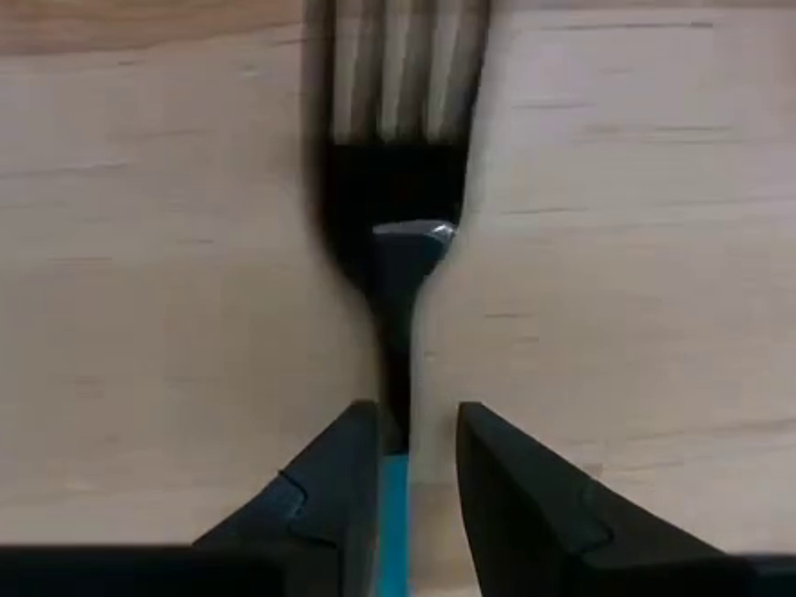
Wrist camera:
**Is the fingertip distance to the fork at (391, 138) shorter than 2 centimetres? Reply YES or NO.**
NO

